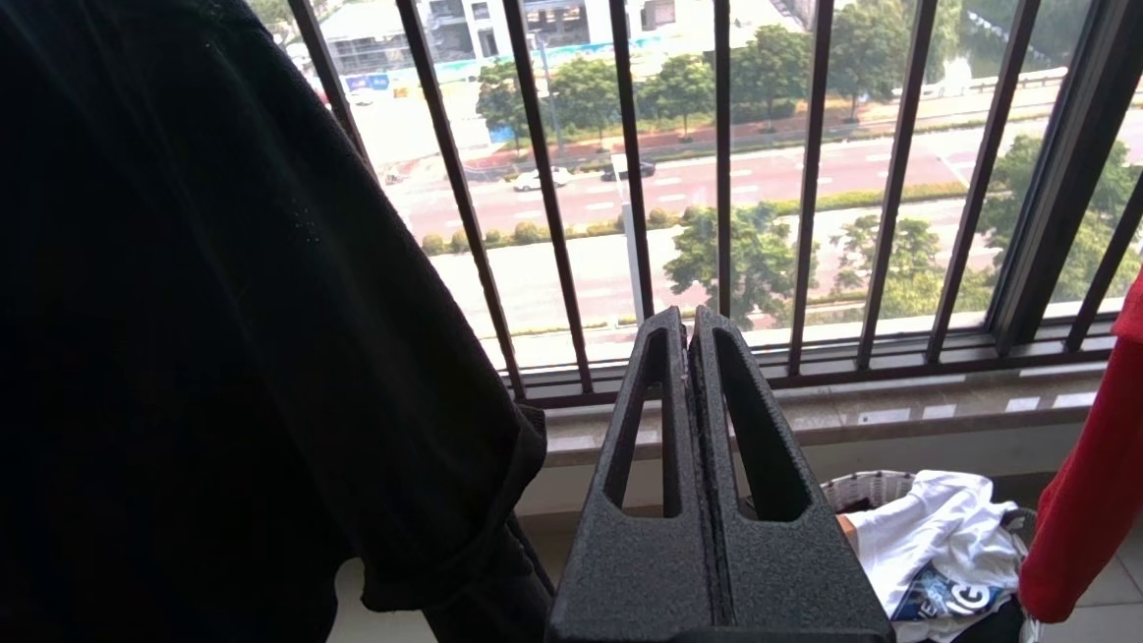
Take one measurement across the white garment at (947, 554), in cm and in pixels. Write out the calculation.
Actual size ≈ 21.3 cm
Edge pixels: (914, 479), (976, 621)
Apparent size = √((976 − 914)² + (621 − 479)²) = 155 px
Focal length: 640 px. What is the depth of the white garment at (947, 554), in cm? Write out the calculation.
Distance = focal length × actual size / apparent size = 640 × 21.3 / 155 = 87.9 cm
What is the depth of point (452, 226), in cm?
104.9
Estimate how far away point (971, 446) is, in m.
1.22
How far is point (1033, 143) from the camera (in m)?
0.97
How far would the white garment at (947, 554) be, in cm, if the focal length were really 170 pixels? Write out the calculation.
Distance = focal length × actual size / apparent size = 170 × 21.3 / 155 = 23.4 cm
